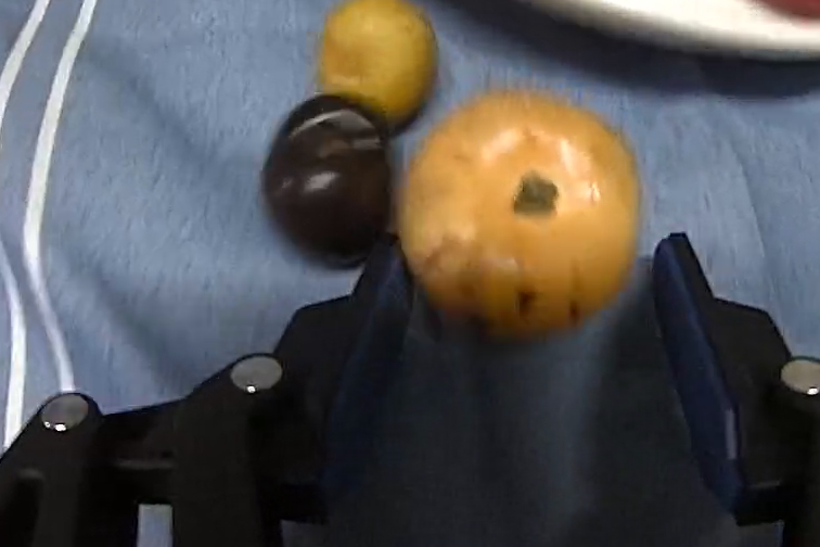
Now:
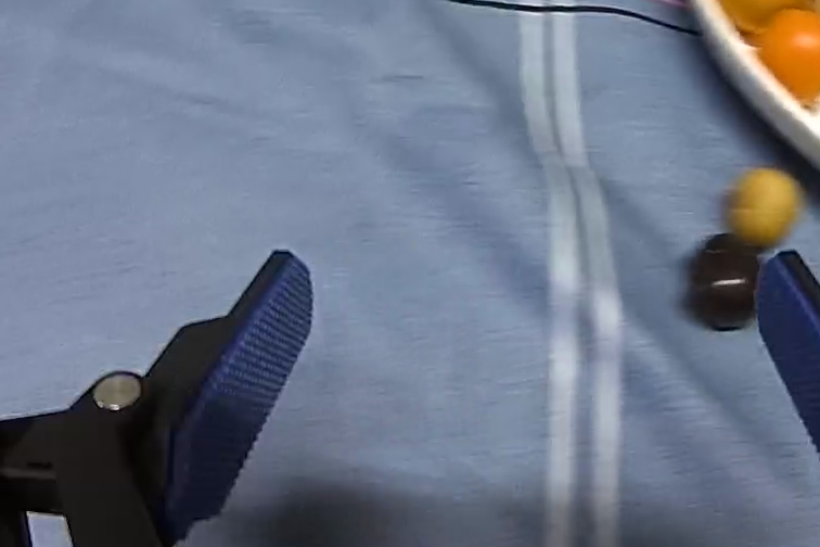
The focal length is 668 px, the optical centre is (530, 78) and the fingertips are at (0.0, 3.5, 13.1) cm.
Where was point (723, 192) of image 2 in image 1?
[310, 31]
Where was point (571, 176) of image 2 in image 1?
[58, 45]
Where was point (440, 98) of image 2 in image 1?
out of view
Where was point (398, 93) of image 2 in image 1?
out of view
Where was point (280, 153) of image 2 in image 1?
out of view
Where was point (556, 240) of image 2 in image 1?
out of view
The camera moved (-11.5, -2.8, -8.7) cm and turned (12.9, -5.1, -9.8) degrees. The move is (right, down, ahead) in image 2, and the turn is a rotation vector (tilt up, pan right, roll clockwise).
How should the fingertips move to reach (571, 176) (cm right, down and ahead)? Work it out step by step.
Match in image 1: (58, 45)
Lens distortion: too large to triangulate
Depth ≈ 22.9 cm
Right of the camera = (x - centre x) * depth / focal length = (571 - 530) * 22.9 / 668 = 1.4 cm
Down from the camera = (y - centre y) * depth / focal length = (176 - 78) * 22.9 / 668 = 3.4 cm
From the fingertips = (right, down, depth) - fingertips = (1.4, 3.4, 22.9) - (0.0, 3.5, 13.1) = (1.4, -0.1, 9.8) cm
Would the fingertips close on that exact spot? no
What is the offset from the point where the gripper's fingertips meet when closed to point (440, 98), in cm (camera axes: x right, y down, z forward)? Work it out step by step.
Match in image 1: out of view, so can't triangulate
Depth ≈ 22.8 cm
Right of the camera = (x - centre x) * depth / focal length = (440 - 530) * 22.8 / 668 = -3.1 cm
Down from the camera = (y - centre y) * depth / focal length = (98 - 78) * 22.8 / 668 = 0.7 cm
From the fingertips = (right, down, depth) - fingertips = (-3.1, 0.7, 22.8) - (0.0, 3.5, 13.1) = (-3.1, -2.8, 9.7) cm
Would the fingertips close on that exact spot? no
